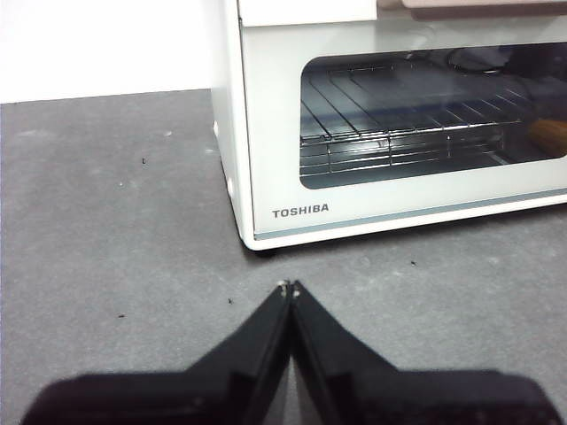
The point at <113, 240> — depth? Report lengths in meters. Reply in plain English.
The point at <113, 240> is at a depth of 0.344m.
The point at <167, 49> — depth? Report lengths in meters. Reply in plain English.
The point at <167, 49> is at a depth of 0.671m.
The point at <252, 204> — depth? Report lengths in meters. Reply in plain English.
The point at <252, 204> is at a depth of 0.271m.
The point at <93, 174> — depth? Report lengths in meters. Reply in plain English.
The point at <93, 174> is at a depth of 0.442m.
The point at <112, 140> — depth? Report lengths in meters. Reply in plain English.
The point at <112, 140> is at a depth of 0.522m.
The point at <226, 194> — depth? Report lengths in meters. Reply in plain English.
The point at <226, 194> is at a depth of 0.408m.
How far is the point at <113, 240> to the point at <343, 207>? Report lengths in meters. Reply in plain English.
The straight-line distance between the point at <113, 240> and the point at <343, 207> is 0.198m.
